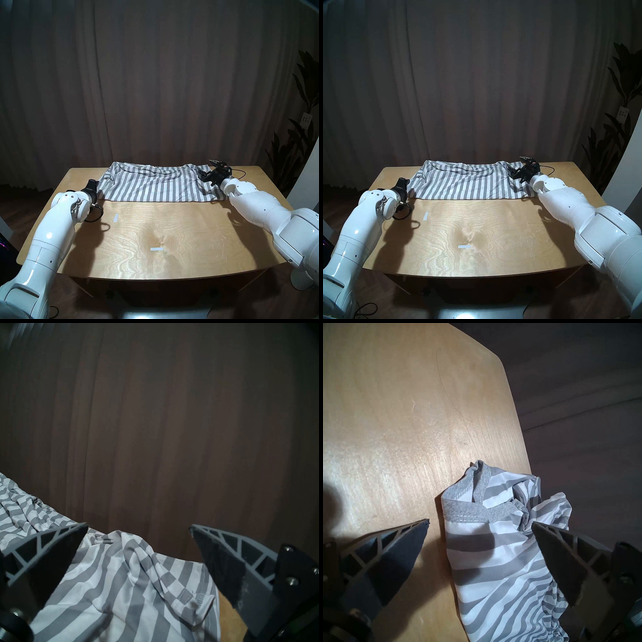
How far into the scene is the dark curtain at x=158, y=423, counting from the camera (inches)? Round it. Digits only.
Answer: 29
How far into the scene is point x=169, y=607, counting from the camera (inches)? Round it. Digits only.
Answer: 7
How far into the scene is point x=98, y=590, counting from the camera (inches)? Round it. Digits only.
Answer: 7
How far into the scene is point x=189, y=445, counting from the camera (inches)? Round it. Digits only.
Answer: 28
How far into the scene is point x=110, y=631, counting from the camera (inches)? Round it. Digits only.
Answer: 5
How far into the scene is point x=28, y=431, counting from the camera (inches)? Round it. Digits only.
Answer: 42
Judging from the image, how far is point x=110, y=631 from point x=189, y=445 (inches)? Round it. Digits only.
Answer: 27
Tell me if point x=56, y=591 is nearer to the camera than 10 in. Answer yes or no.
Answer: Yes.
